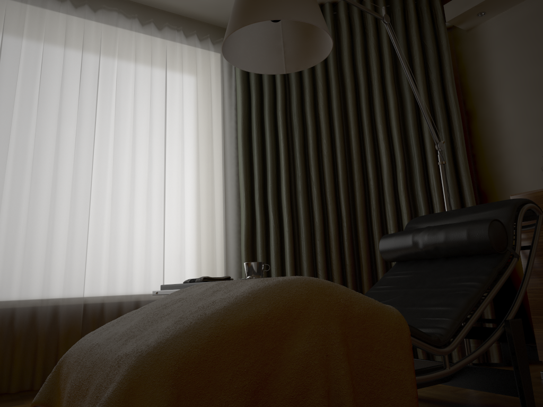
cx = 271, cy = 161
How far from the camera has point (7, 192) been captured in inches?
99.9

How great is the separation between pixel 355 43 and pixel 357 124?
61cm

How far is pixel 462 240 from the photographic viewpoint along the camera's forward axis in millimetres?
1810

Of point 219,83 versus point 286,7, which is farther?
point 219,83

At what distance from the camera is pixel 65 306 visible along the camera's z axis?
8.22 ft

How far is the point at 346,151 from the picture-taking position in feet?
10.6

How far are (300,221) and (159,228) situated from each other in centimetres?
90

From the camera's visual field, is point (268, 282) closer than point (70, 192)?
Yes

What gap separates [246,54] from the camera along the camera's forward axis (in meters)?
2.06

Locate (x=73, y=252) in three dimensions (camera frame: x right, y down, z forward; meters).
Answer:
(-1.10, 0.51, 2.60)

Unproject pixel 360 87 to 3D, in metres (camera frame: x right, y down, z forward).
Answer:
(0.62, -0.51, 3.25)

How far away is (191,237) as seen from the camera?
9.99ft

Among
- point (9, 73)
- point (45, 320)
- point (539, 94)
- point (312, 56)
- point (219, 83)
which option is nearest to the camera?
point (312, 56)

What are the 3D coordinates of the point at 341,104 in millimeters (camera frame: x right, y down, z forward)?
(496, -401, 3308)

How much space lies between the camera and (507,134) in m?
2.97

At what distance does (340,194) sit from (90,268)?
1591 mm

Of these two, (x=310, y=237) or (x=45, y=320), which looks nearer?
(x=45, y=320)

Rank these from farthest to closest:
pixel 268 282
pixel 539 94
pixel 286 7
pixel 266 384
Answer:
pixel 539 94 → pixel 286 7 → pixel 268 282 → pixel 266 384

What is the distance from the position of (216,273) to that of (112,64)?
150 cm

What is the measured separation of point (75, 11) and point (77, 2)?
0.11 meters

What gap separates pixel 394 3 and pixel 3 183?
2.75m

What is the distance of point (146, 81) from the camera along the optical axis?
3.13 m

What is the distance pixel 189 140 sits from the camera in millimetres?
3206
